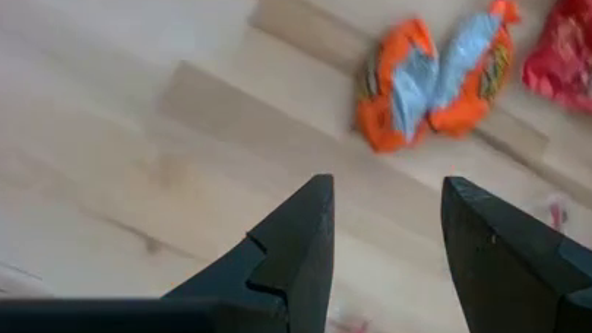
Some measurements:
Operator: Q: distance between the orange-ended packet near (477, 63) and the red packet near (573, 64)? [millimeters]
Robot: roughly 60 mm
